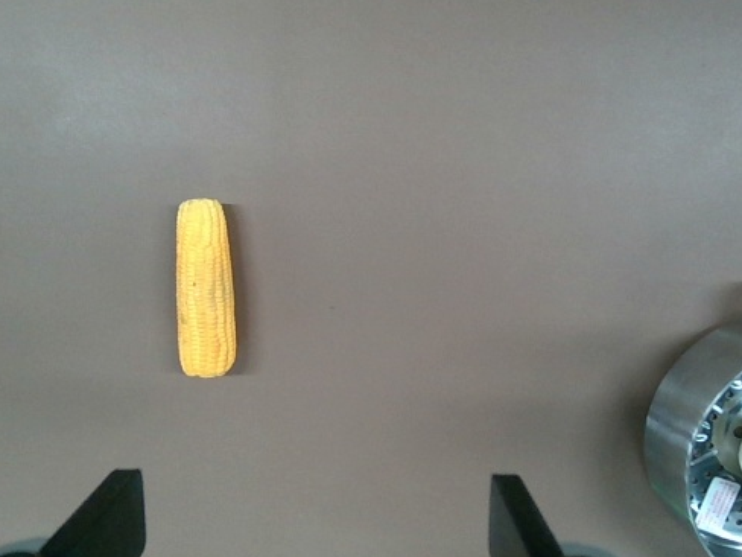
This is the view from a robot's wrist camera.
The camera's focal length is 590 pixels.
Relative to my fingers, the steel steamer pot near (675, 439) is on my right.
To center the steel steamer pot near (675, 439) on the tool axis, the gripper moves 0.28 meters to the right and 0.12 meters down.
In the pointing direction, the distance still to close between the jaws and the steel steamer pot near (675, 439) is 0.32 meters.
